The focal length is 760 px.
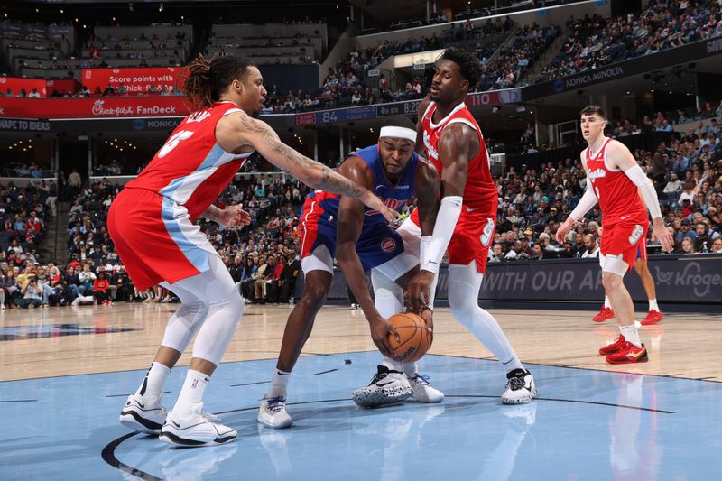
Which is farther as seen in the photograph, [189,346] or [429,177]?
[189,346]

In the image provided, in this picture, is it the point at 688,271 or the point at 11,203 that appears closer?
the point at 688,271

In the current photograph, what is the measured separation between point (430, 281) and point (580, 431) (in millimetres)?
1112

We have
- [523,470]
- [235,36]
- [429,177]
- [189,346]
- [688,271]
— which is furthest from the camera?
[235,36]

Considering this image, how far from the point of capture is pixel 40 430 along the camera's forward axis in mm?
4012

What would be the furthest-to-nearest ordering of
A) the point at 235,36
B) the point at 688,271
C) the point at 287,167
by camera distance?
the point at 235,36 → the point at 688,271 → the point at 287,167

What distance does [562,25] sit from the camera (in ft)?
109

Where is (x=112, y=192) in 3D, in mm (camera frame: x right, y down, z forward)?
(-10655, -2050, 32469)

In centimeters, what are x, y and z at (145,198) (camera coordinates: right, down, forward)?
(-107, -21, 376)

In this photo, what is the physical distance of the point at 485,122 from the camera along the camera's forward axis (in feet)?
117

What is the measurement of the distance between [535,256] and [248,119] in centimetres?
1167

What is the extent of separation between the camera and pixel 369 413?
438 cm

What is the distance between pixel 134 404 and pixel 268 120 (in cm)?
3154

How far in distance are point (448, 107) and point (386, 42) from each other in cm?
3463

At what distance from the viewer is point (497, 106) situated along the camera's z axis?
31.0 meters

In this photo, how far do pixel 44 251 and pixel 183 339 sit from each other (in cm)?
2877

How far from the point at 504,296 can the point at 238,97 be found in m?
11.1

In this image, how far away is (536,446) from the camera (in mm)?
3342

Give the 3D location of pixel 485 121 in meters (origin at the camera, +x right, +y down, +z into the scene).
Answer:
(5.79, -5.56, 35.38)

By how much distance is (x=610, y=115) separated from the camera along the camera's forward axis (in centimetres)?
3033

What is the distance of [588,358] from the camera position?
21.4 feet

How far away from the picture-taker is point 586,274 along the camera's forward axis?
13070mm

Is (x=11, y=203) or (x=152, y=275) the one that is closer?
(x=152, y=275)
